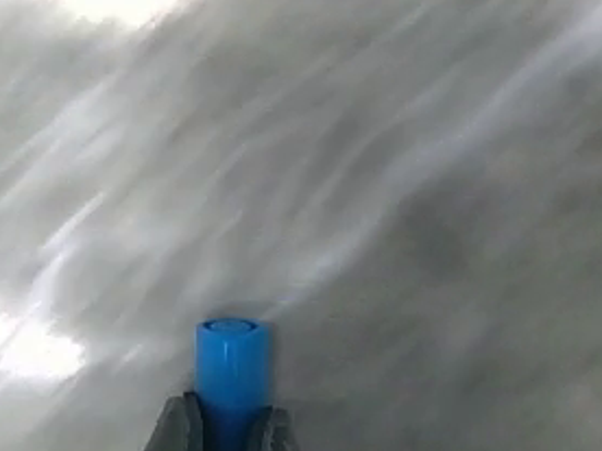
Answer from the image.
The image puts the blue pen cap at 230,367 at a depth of 13.8 centimeters.
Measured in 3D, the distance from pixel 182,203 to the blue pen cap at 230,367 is 2.9 centimeters.
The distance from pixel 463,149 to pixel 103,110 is 6.0 centimeters.
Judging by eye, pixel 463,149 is 14.6 centimeters from the camera.
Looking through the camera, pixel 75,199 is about 14.3 centimeters away.
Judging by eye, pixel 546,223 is 15.0 centimeters from the camera.
